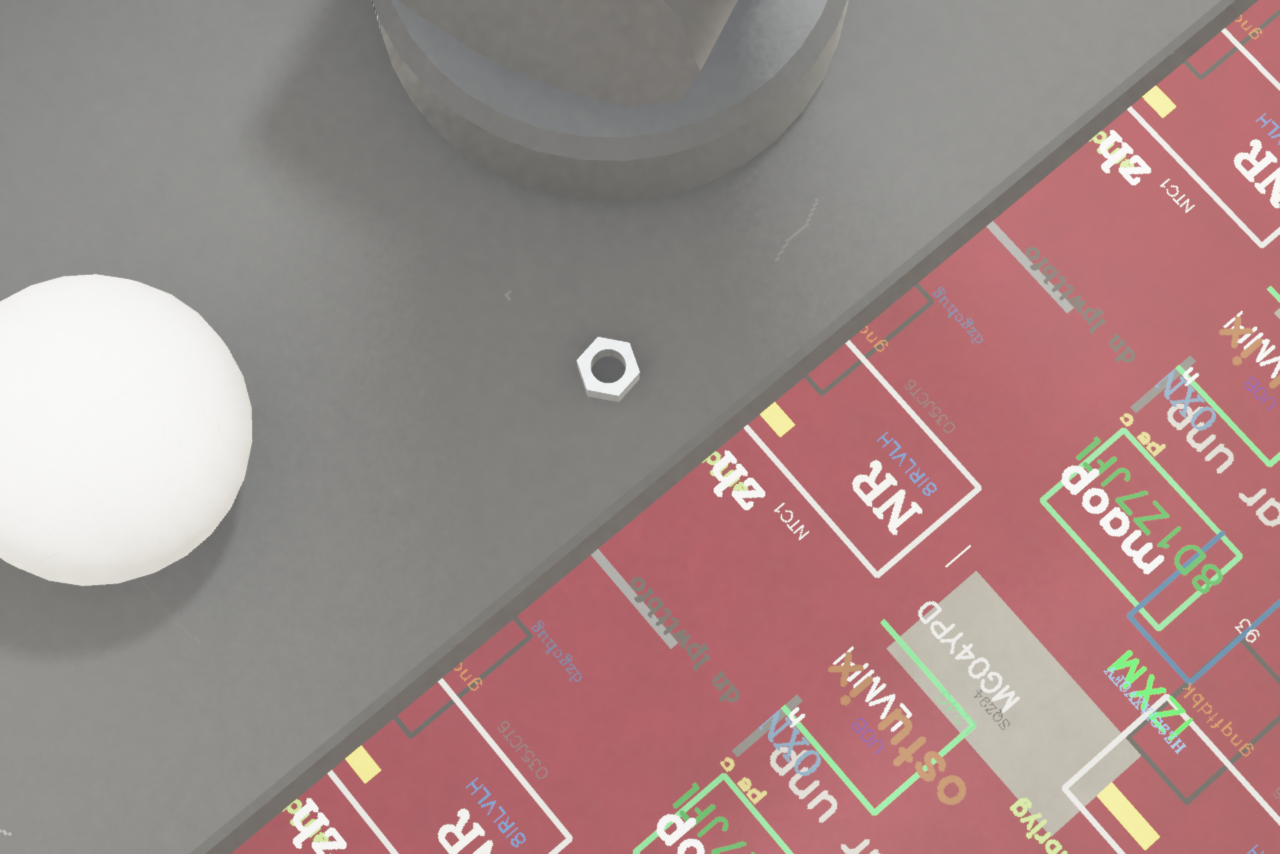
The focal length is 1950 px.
Of the nut near (602, 351) and the ball near (113, 430), nearest the camera position is the ball.
Relative to the camera, the point at (700, 131) sits at a depth of 44 cm.
Of the point at (932, 457) and the point at (248, 175), the camera is closer to the point at (248, 175).
The point at (281, 504) lies at roughly 45 cm from the camera.
